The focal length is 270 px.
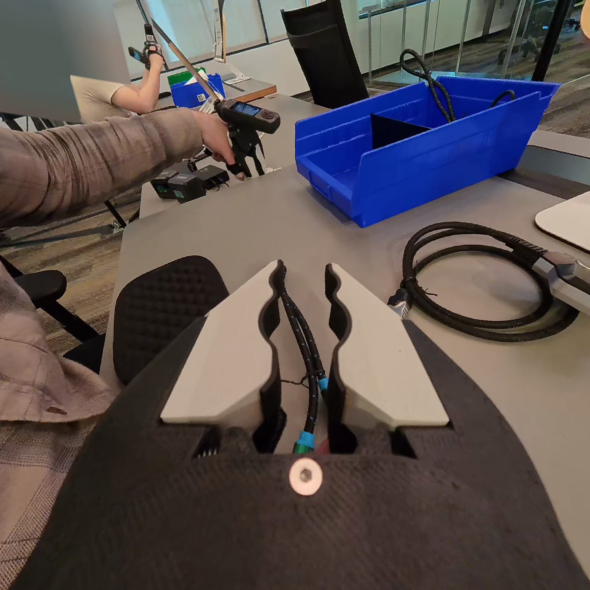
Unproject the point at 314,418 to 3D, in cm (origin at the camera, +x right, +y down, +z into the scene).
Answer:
(1.4, 8.7, 19.1)

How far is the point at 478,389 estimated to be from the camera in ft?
0.226

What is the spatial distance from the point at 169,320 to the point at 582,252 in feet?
1.416

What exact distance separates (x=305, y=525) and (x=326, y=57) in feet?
4.440

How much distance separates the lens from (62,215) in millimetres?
453

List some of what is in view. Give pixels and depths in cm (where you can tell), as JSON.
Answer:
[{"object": "blue bin", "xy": [418, 165], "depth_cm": 32.3}, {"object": "silver switch", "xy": [582, 283], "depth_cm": 17.5}, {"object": "black braided HDMI cable", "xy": [307, 338]}, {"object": "coiled black cable", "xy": [471, 325]}]

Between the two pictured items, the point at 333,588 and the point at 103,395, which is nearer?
the point at 333,588

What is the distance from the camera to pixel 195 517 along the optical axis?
0.150 feet

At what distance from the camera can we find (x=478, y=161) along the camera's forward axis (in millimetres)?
356

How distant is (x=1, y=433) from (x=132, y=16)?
5.212m

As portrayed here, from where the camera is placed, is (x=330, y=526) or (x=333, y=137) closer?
(x=330, y=526)

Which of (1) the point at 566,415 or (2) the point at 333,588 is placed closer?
(2) the point at 333,588

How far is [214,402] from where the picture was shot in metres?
0.068

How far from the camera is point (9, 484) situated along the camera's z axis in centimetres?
18.8

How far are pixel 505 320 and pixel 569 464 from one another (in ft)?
0.344

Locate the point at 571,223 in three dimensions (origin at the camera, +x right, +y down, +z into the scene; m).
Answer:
(0.306, -0.079, 0.284)

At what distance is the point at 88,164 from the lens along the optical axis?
439 mm

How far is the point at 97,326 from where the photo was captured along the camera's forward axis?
1.514 metres
